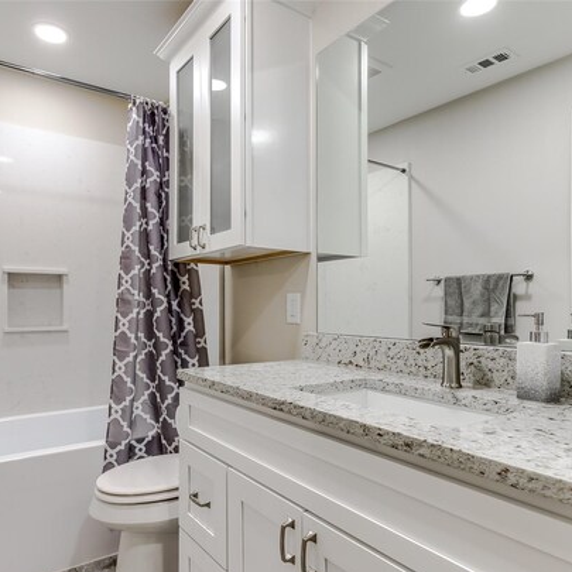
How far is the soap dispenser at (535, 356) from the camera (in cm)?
91.6
